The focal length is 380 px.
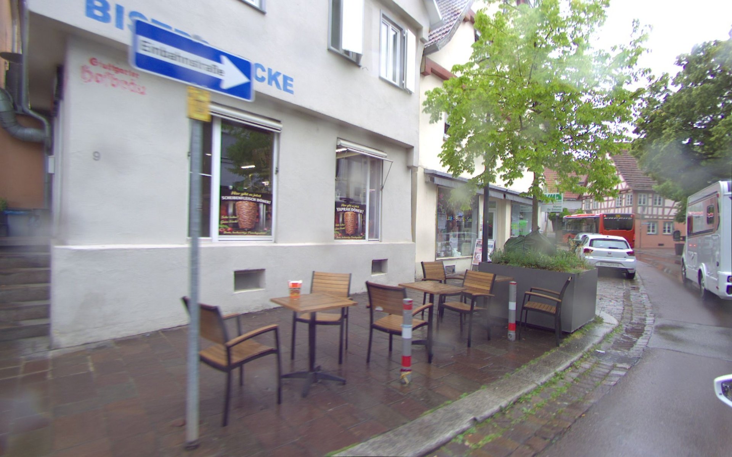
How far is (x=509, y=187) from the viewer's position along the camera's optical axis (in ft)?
48.6

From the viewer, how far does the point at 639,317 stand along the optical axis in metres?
7.02

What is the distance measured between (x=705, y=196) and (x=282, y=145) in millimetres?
9392

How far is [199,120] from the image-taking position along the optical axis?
2.49 metres

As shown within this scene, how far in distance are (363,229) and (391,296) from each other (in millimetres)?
1762

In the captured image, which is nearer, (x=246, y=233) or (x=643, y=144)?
(x=246, y=233)

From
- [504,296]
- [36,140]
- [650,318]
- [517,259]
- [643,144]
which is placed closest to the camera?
[504,296]

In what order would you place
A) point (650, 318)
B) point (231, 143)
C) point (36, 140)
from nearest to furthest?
point (231, 143) → point (650, 318) → point (36, 140)

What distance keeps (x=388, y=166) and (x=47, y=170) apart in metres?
6.68

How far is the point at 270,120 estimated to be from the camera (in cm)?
277

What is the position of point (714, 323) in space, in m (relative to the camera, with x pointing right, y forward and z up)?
(7.03, 7.63, -1.81)

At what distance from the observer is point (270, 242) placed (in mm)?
6385

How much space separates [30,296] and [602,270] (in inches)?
604

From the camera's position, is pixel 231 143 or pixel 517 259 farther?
pixel 517 259

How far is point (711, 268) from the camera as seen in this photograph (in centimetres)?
794

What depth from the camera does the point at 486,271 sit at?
5629 millimetres

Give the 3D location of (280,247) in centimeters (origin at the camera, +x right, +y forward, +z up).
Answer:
(-153, 648, -27)

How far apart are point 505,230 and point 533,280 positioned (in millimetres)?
10174

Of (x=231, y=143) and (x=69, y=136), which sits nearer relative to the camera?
(x=231, y=143)

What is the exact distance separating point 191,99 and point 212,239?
3.66 metres

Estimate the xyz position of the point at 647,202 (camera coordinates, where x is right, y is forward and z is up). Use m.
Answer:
(27.24, 36.72, 2.73)

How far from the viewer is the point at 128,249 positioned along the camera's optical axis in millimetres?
4697

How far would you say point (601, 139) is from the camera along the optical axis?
16.8ft
